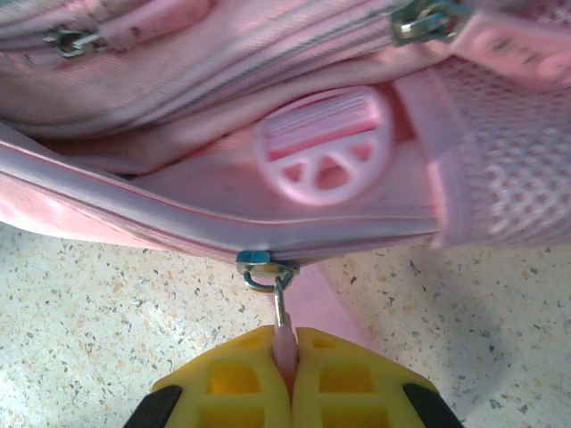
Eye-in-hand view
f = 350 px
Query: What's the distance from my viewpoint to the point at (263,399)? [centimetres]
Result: ~6 cm.
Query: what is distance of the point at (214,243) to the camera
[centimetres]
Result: ~7 cm.
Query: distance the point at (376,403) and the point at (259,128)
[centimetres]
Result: ~6 cm.
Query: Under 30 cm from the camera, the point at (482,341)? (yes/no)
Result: Yes.
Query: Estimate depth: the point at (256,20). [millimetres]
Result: ~75 mm.
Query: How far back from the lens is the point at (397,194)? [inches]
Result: ~3 in.
